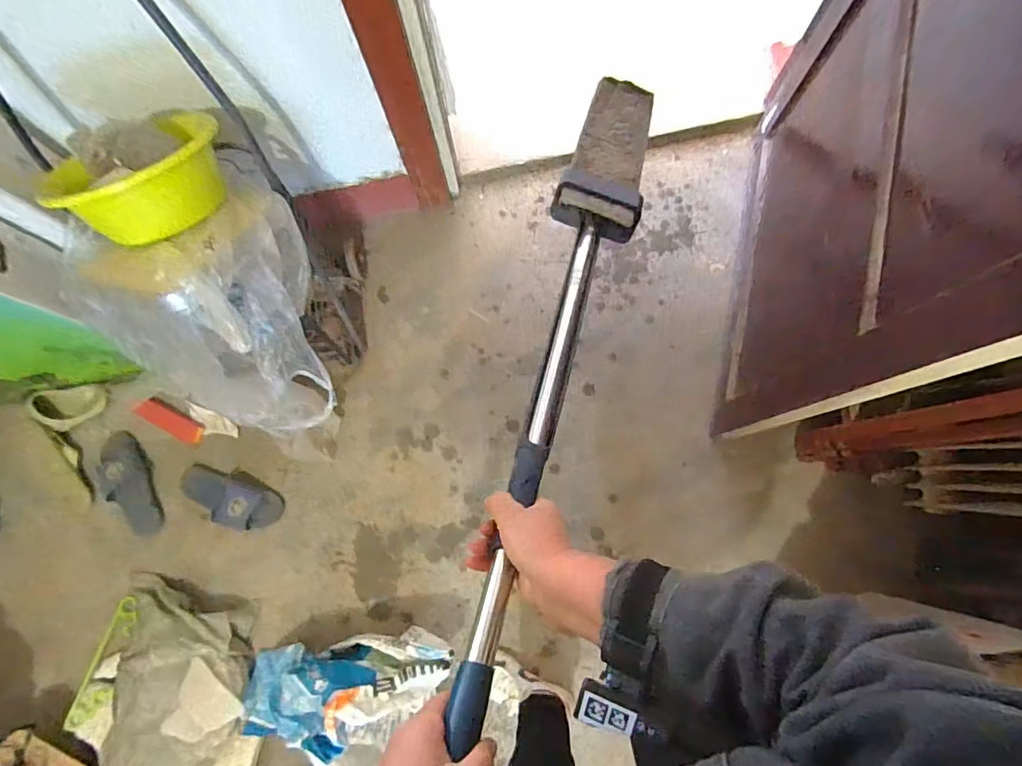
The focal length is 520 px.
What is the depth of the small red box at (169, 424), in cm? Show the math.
Edges: (140, 403), (202, 439)
Actual span ≈ 18.7 cm
Apparent span = sqrt((202 - 140)^2 + (439 - 403)^2) = 72 px
Distance = focal length * actual span / apparent span = 520 * 18.7 / 72 = 135.1 cm
